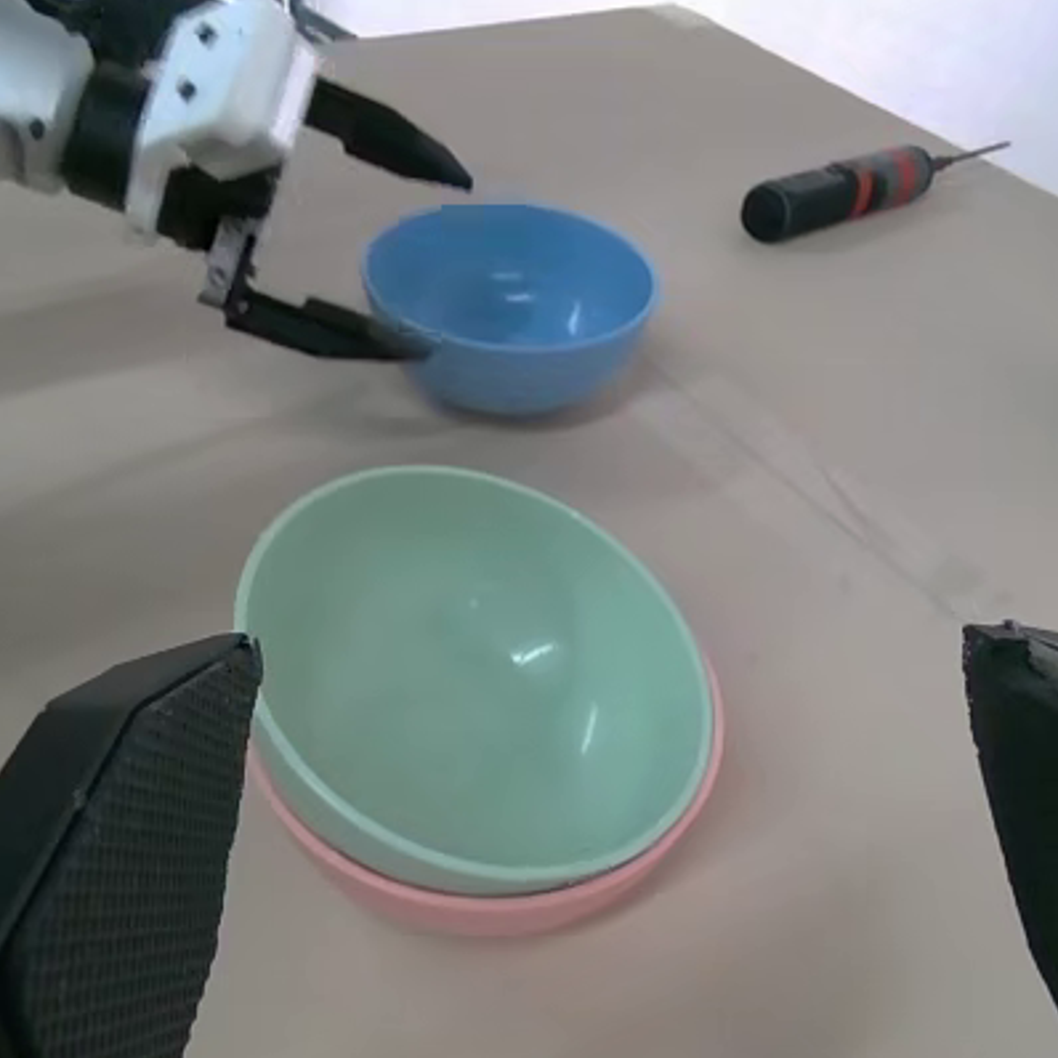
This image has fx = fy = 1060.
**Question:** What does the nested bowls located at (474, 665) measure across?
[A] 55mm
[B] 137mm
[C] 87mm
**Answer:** [B]

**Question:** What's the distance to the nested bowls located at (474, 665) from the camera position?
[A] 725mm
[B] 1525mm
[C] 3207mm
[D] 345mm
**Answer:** [D]

